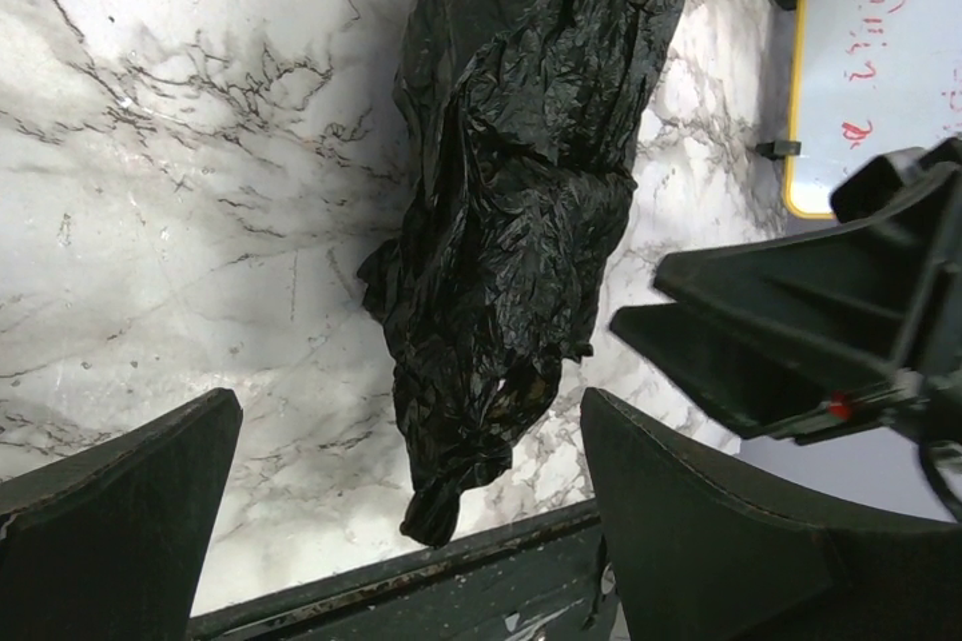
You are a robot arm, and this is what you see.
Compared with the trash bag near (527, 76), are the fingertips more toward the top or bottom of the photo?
bottom
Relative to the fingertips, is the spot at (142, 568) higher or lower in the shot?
lower
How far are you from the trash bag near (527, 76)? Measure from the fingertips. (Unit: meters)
0.135 meters
